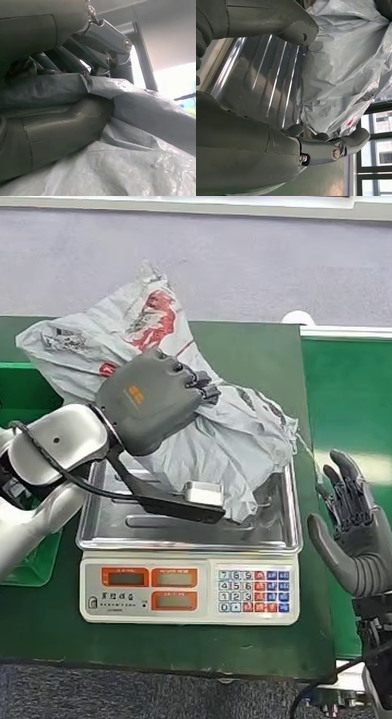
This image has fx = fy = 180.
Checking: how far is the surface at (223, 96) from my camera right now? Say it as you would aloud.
Twenty-six centimetres.
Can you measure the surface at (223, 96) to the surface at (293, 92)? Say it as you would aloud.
Seventeen centimetres.
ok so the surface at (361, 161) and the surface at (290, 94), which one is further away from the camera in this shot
The surface at (361, 161).
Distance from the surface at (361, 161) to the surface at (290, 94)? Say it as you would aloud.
Three hundred twenty-one centimetres.
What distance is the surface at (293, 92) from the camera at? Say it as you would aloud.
Forty centimetres.
